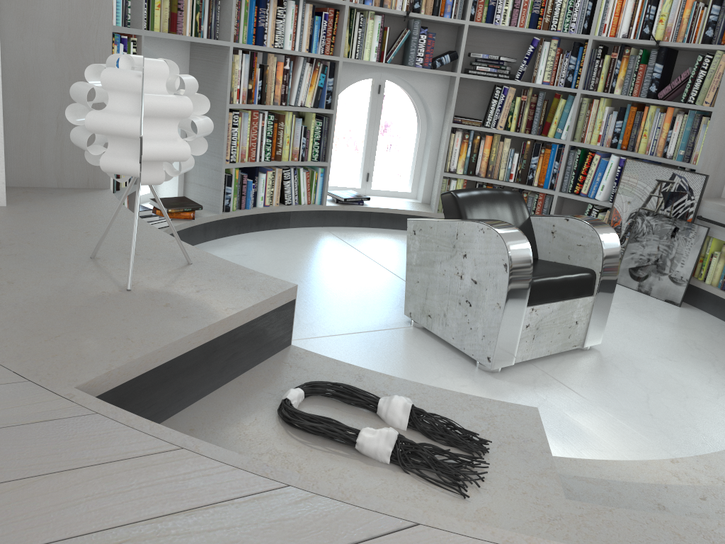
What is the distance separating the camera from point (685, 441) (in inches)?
98.4

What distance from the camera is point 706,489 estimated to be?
160 cm

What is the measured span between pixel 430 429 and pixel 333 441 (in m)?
0.21

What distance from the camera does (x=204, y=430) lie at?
4.18ft

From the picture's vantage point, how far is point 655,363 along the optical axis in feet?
10.5

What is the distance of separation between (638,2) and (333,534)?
4539mm

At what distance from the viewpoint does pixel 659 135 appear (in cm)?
440

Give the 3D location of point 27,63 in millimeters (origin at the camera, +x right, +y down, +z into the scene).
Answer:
(-1134, -641, 2122)

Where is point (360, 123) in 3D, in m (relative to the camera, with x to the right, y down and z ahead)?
(-0.09, -6.52, 31.58)

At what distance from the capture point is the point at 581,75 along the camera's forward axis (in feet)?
15.1

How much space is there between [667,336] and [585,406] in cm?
123

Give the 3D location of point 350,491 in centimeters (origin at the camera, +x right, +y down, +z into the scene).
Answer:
(-2, 34, 89)

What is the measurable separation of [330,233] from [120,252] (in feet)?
10.2

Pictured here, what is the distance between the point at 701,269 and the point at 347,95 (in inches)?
1107

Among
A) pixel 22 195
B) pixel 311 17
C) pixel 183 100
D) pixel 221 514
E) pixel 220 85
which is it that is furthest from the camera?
pixel 311 17

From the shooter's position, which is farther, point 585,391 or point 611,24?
point 611,24

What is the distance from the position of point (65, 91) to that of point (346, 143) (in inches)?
1175

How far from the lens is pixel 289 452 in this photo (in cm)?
124

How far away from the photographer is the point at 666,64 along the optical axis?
434 cm

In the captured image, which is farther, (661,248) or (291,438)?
(661,248)

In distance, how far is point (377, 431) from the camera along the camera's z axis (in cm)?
126

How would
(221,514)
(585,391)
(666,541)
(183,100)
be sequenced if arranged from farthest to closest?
(585,391) > (183,100) > (666,541) > (221,514)

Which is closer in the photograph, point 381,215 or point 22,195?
point 22,195
